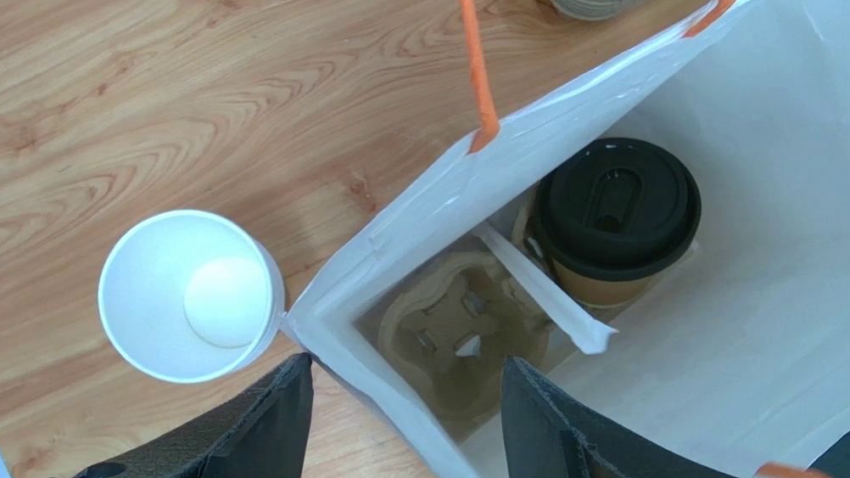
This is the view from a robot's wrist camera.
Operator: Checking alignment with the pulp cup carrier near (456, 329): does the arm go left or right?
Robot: right
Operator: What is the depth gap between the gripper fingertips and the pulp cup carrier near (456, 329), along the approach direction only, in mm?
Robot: 156
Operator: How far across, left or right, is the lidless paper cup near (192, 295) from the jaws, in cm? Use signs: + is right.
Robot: -14.5
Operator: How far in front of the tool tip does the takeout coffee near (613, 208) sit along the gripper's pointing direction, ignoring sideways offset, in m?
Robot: 0.154
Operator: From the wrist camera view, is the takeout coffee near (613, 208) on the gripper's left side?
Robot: No
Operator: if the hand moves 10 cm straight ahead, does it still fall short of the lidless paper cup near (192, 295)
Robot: Yes
